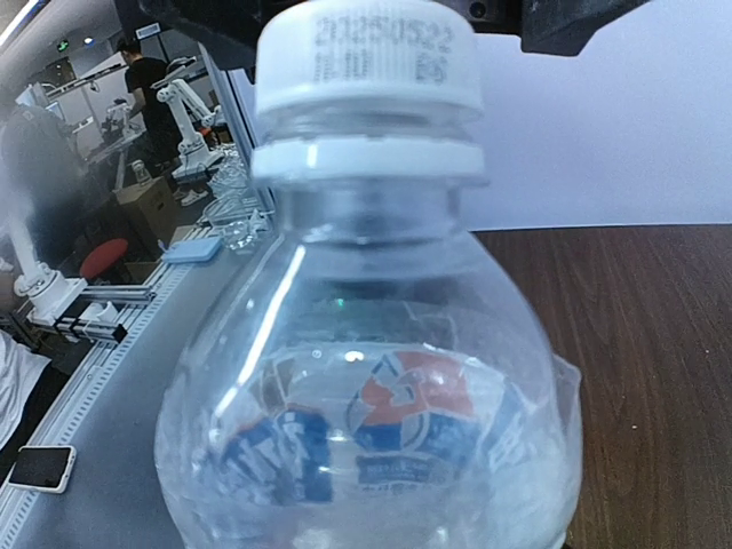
Q1. Give me the range from the camera to the spot at pixel (499, 223). A rough figure will do.
A1. 0.66 metres

Q2. Is the spot at pixel (572, 370) in excess of 0.22 metres from the lens?
A2. Yes

Q3. How far back from the lens is the spot at pixel (476, 224)? A rough figure will do.
A3. 0.67 metres

Q4. Need depth of the spot at pixel (36, 323) from the camera. A rough figure will do.
A4. 0.69 metres

Q5. The spot at pixel (126, 243) — depth? A rough figure will do.
A5. 1.80 metres

Q6. Depth estimate for the spot at pixel (224, 181), please. A rough figure will do.
A6. 0.97 metres

Q7. How far are the spot at pixel (224, 181) and the spot at pixel (572, 370) from each other? A rough figure will do.
A7. 0.92 metres

